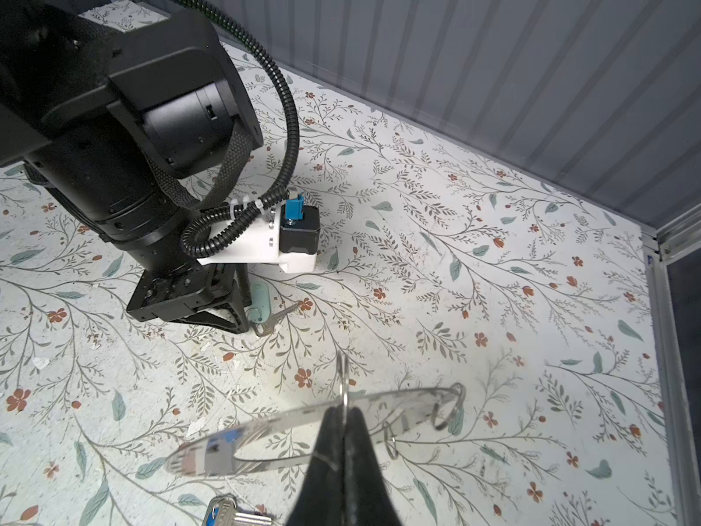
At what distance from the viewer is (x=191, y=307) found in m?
0.217

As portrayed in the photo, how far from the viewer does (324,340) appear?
324 millimetres

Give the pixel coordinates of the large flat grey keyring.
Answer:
[221, 451]

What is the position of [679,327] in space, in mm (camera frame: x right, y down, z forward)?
(474, 86, 437)

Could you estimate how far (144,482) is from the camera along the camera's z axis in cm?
24.3

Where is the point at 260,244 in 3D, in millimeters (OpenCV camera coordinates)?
(-66, -13, 214)

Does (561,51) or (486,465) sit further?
(561,51)

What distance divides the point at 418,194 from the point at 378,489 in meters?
0.429

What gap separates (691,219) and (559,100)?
28.2cm

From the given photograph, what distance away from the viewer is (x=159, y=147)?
6.36 inches

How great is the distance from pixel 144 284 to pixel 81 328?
13.9 cm

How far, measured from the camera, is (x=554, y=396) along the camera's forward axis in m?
0.331

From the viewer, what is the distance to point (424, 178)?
1.563ft

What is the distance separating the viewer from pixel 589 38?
394 mm

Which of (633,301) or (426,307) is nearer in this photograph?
(426,307)

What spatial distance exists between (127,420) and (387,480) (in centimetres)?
23.9

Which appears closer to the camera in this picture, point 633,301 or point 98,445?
point 98,445

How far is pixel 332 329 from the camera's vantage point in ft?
1.085
